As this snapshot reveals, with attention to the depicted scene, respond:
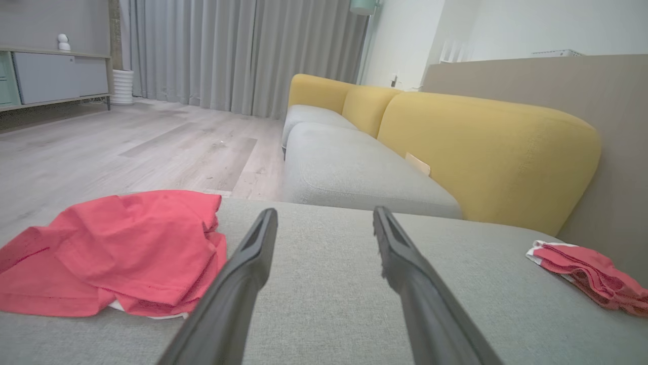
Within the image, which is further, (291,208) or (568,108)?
(568,108)

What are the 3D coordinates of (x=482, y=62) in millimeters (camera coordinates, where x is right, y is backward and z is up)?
(831, -1268, 694)

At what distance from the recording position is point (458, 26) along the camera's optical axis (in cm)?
168.8

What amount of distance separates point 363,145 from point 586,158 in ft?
2.556

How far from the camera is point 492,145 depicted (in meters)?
0.776

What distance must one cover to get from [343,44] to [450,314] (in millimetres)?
3993

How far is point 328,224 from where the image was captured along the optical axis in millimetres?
430

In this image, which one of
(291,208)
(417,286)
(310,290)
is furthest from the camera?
(291,208)

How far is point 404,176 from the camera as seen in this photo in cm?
86.8

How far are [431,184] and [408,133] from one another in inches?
20.33

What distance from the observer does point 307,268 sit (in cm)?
31.4

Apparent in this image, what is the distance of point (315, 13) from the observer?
10.588 feet

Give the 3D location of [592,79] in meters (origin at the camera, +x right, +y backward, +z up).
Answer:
(0.874, -0.751, 0.374)

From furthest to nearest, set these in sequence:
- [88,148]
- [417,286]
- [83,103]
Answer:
[83,103], [88,148], [417,286]

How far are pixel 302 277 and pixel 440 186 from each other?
779 mm

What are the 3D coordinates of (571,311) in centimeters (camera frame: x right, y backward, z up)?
(35.3, -33.2, -16.8)

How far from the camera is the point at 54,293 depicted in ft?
0.695

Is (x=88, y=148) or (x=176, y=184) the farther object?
(x=88, y=148)

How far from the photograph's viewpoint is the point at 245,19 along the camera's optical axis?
10.284 ft

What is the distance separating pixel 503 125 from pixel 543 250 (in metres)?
0.470

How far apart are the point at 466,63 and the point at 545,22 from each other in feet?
1.272

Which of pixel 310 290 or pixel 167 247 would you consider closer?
pixel 167 247

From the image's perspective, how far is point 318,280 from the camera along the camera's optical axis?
0.299 m
